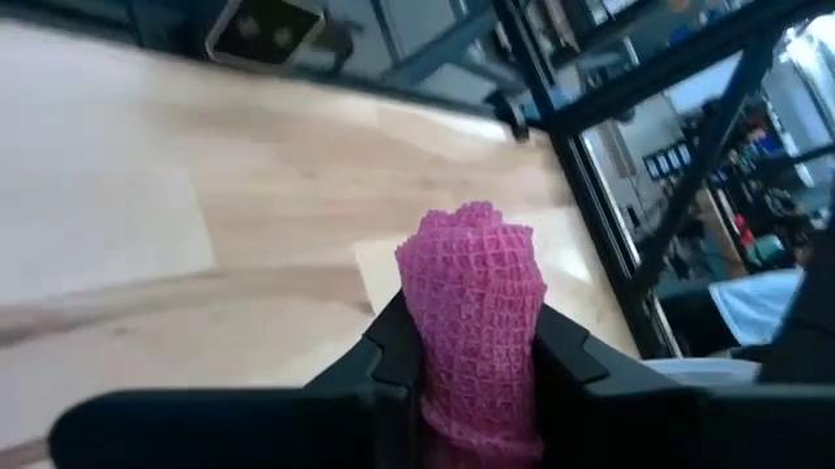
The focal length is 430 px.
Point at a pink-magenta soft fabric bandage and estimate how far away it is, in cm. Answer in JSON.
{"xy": [474, 285], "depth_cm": 7.6}
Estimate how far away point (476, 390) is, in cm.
7.4
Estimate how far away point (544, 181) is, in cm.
46.5
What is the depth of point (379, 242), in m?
0.238
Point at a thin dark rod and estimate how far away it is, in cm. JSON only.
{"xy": [758, 56], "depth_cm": 41.0}
